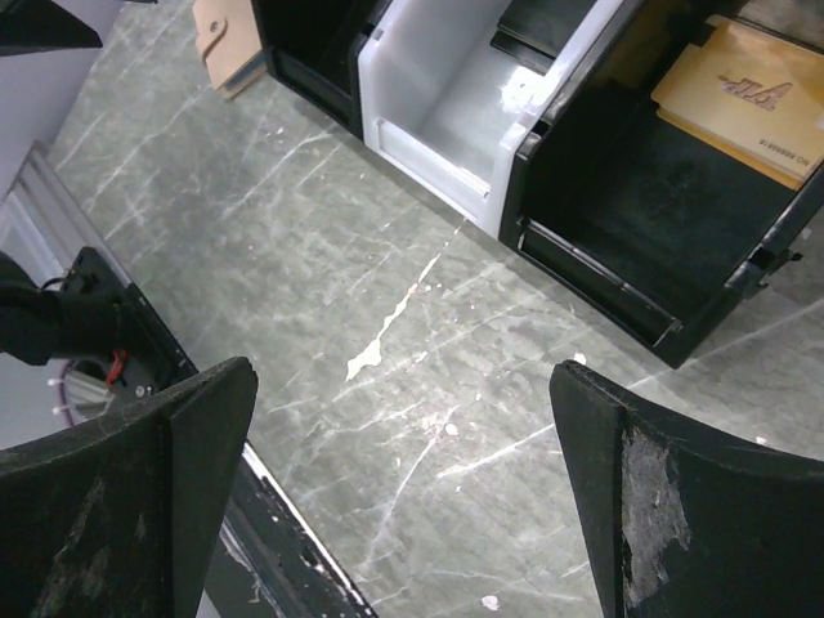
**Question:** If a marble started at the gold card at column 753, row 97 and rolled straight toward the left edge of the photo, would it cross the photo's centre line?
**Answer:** Yes

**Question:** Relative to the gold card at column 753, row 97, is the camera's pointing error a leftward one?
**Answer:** Yes

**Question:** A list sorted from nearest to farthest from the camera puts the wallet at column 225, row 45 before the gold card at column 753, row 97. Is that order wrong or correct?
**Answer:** Wrong

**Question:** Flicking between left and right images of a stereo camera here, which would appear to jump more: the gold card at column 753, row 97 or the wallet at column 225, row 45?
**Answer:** The gold card

